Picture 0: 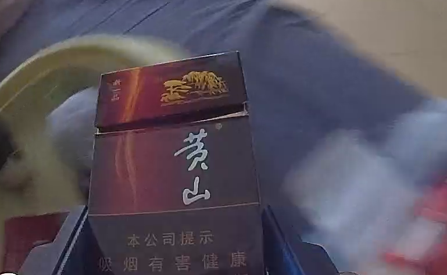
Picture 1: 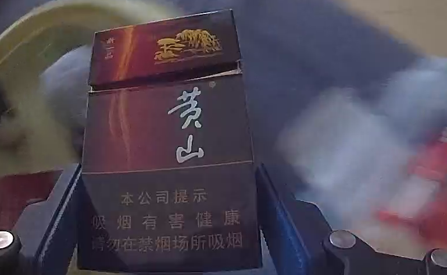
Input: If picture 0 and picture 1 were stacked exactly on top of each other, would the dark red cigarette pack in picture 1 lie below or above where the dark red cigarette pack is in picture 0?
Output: above
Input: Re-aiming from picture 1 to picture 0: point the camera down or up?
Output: up
